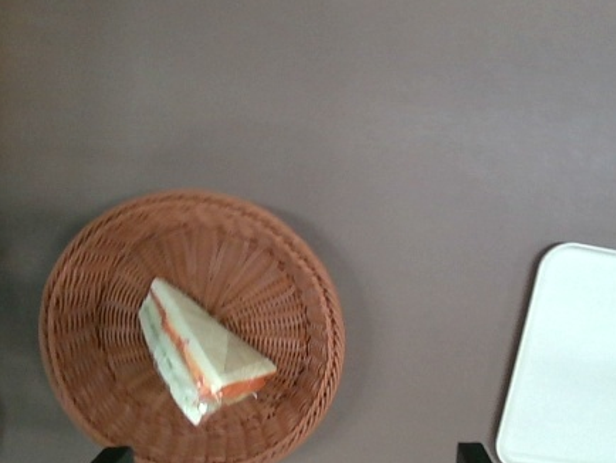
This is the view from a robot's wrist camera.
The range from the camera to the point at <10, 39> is 57.4 cm.
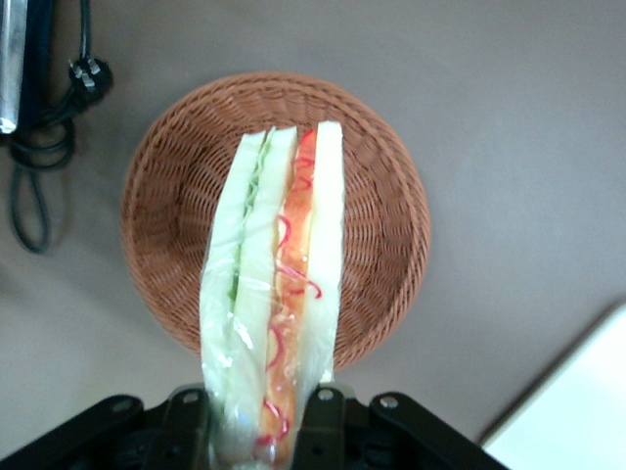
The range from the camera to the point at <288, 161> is 18.0 cm.
